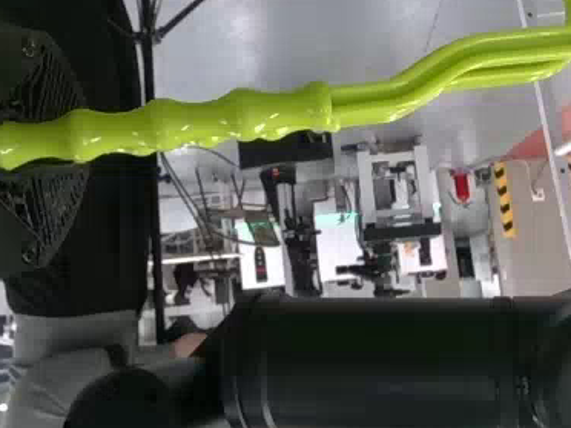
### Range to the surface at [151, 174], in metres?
1.413

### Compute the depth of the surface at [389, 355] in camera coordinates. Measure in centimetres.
30.5

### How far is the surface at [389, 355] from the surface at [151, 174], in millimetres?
1178

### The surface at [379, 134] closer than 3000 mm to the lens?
no

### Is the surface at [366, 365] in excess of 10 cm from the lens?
yes

